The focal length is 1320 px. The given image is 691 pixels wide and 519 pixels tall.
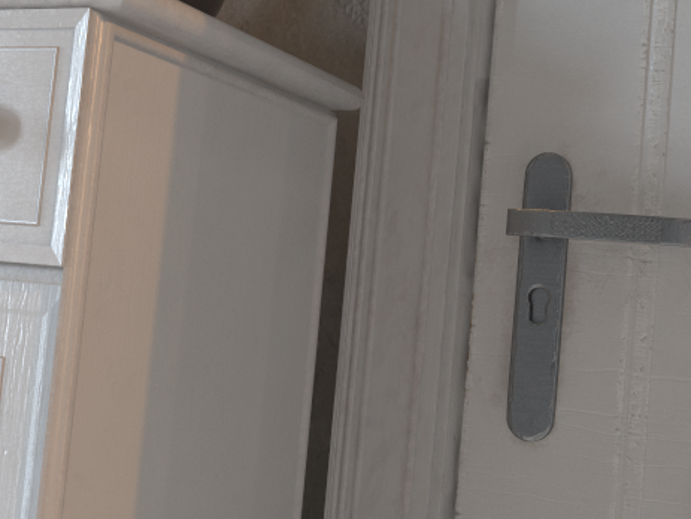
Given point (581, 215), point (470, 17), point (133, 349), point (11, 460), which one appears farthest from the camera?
point (470, 17)

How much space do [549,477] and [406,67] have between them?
13.8 inches

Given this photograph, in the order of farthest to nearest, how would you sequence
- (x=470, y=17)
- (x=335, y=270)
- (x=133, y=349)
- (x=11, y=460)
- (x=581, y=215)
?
1. (x=335, y=270)
2. (x=470, y=17)
3. (x=581, y=215)
4. (x=133, y=349)
5. (x=11, y=460)

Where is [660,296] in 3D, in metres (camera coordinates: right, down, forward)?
(0.24, 0.03, 1.03)

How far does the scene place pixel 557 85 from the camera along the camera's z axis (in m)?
1.08

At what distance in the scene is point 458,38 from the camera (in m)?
1.08

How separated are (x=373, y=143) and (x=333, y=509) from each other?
30 centimetres

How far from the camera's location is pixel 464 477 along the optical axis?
1.08m

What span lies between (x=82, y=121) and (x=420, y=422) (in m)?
0.42

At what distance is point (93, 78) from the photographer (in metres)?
0.78

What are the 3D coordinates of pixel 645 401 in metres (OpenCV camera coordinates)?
(0.23, 0.11, 1.03)

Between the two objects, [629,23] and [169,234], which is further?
[629,23]

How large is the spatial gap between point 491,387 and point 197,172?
1.08 ft

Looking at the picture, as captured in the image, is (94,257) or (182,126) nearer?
(94,257)

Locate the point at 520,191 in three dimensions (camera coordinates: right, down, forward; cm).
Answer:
(14, -6, 108)

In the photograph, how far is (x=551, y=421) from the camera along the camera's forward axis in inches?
41.3

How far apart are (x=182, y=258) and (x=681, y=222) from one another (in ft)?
1.24

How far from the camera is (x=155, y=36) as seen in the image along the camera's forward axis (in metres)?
0.84

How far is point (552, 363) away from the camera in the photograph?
105cm

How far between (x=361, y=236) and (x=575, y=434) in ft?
0.76

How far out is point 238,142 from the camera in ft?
3.09

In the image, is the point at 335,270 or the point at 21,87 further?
the point at 335,270

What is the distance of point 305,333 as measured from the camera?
106cm
